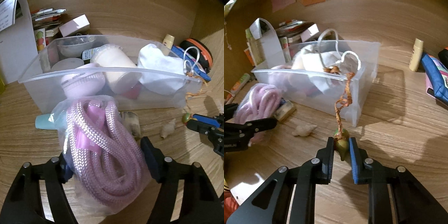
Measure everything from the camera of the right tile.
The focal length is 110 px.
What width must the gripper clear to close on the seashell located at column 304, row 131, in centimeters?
I'd estimate 1.6 cm.

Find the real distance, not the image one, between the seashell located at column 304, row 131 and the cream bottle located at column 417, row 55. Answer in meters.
I get 0.321 m.

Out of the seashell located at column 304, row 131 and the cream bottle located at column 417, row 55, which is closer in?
The seashell is in front.

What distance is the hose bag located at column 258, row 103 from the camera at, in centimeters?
14.5 cm, roughly.

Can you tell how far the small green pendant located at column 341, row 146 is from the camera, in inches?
Estimated at 4.1 in.

